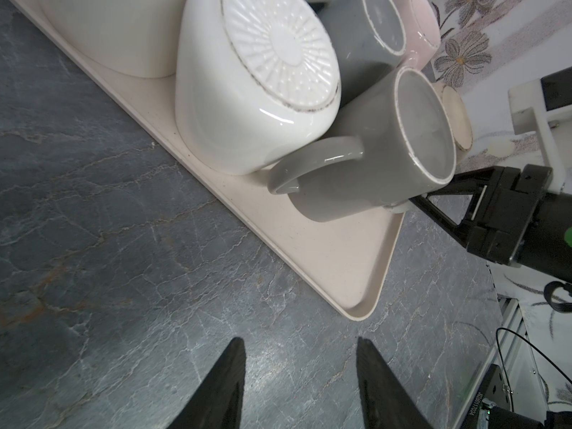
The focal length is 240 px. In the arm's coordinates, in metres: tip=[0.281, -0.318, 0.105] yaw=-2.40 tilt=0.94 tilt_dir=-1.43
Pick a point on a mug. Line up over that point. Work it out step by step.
Mug: at (382, 158)
Going straight down, the gripper lands at: (219, 320)
Gap right in the image ≈ 0.049 m
Gap up in the image ≈ 0.087 m
Image right, in the arm's axes = (cos(yaw), sin(yaw)) = (cos(-2.40), sin(-2.40)) = (-0.737, -0.675)
Image up, in the arm's axes = (-sin(yaw), cos(yaw)) = (0.675, -0.737)
Move = gap right × image right + gap up × image up = 0.049 × (-0.737, -0.675) + 0.087 × (0.675, -0.737) = (0.023, -0.097) m
New position = tip + move = (0.281, -0.318) + (0.023, -0.097) = (0.304, -0.415) m
Length of the move = √(0.023² + (-0.097)²) = 0.100 m
Lined up before moving (within 0.02 m)? 0.100 ≥ 0.02, so no
